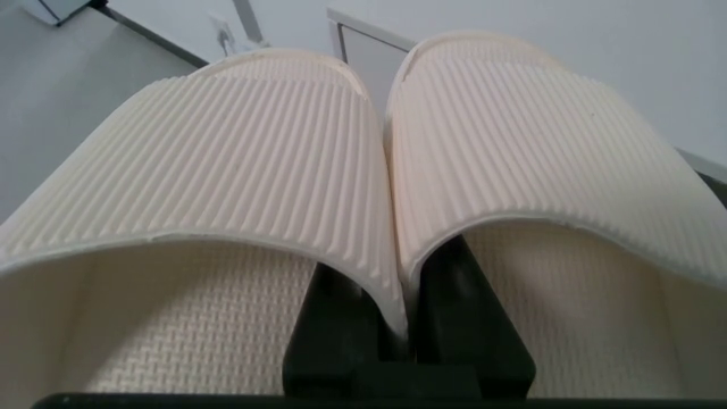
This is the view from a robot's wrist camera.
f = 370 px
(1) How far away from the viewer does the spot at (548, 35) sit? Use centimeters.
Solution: 30.4 centimeters
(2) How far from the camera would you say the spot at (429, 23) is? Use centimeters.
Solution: 33.4 centimeters
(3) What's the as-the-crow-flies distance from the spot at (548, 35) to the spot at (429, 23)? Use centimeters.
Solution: 10.0 centimeters
